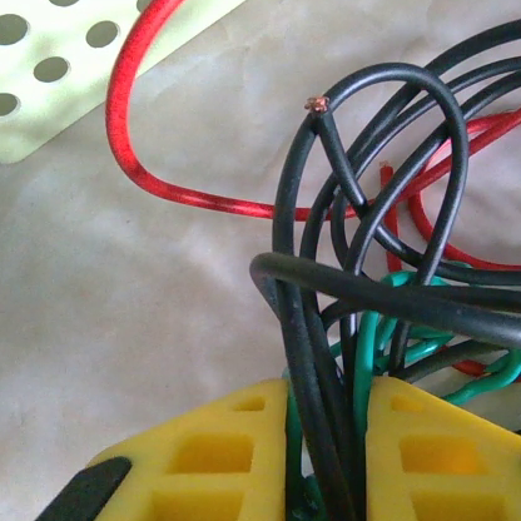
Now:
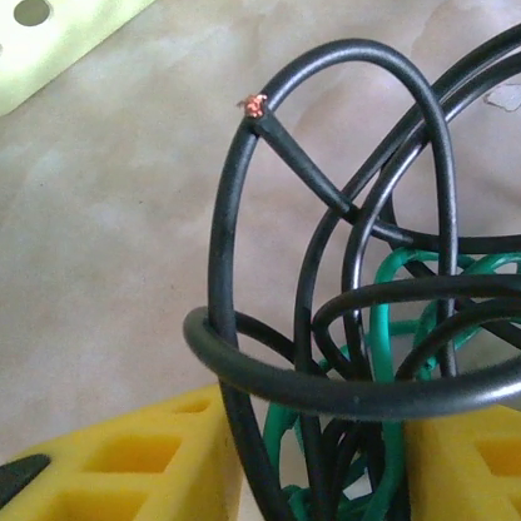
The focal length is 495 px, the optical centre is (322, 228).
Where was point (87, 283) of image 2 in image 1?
[74, 299]
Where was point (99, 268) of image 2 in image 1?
[87, 285]
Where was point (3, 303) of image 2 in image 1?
out of view
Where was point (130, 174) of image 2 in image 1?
[119, 195]
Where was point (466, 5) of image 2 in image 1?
[436, 43]
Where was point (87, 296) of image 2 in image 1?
[74, 311]
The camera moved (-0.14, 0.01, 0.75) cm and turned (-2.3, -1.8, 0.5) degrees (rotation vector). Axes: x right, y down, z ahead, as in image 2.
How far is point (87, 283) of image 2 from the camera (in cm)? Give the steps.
Match in image 1: (74, 299)
Lens distortion: small
With the camera's turn undone = (74, 299) rotated by (2.3, 1.8, -0.5) degrees = (95, 280)
Disparity in x = 95 - 87 = 8 px, too small to triangulate
Estimated depth ~ 12.0 cm
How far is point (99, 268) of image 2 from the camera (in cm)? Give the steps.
Match in image 1: (87, 285)
Lens distortion: small
With the camera's turn undone = (87, 285) rotated by (2.3, 1.8, -0.5) degrees = (107, 266)
Disparity in x = 107 - 99 = 8 px, too small to triangulate
Estimated depth ~ 12.0 cm
